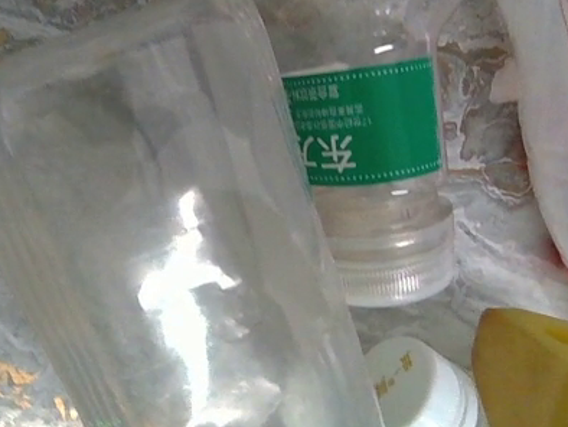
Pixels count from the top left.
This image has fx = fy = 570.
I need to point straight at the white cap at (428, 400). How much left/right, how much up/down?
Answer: Move 5.2 centimetres to the right and 4.8 centimetres down to align with the white cap at (428, 400).
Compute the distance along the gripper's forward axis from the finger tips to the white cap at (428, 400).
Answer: Roughly 2.8 centimetres.
